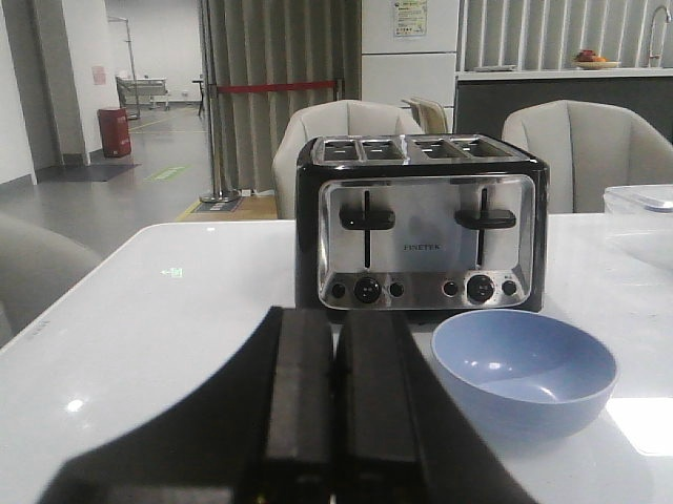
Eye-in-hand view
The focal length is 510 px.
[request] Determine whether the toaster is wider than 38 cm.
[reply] No
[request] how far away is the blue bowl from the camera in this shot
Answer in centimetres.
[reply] 45.1 cm
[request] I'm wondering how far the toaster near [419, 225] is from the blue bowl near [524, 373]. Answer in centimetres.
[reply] 16.6 cm
